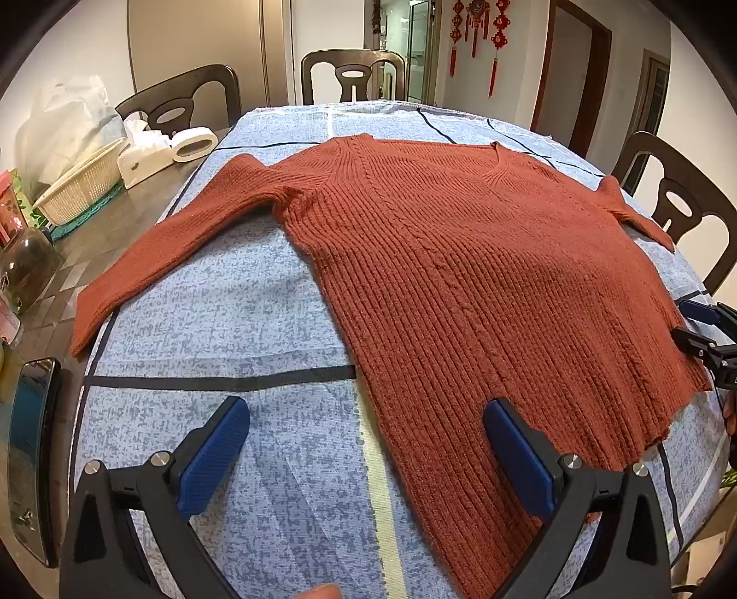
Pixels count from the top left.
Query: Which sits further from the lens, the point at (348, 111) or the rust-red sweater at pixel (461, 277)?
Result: The point at (348, 111).
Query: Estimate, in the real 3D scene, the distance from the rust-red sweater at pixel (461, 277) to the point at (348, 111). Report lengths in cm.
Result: 42.6 cm.
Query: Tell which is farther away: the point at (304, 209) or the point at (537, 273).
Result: The point at (304, 209).
